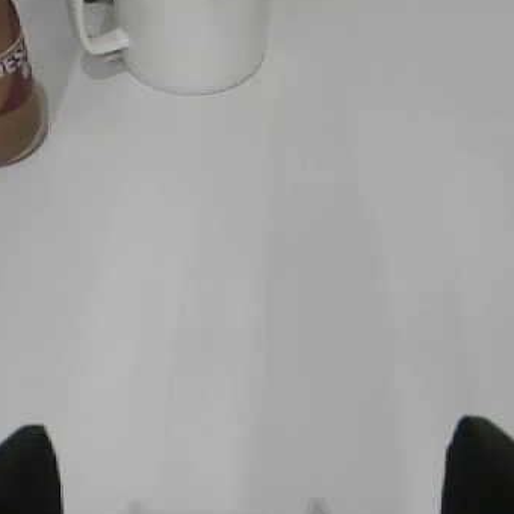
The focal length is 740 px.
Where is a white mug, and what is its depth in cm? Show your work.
Location: (186, 41)
Edge pixels: (80, 42), (266, 42)
Size in the image = 266 - 80 = 186 px
Actual size ≈ 10.2 cm
Distance = focal length · actual size / size in the image = 740 · 10.2 / 186 = 40.6 cm
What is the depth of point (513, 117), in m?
0.418
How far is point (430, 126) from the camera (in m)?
0.411
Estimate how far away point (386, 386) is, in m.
0.313
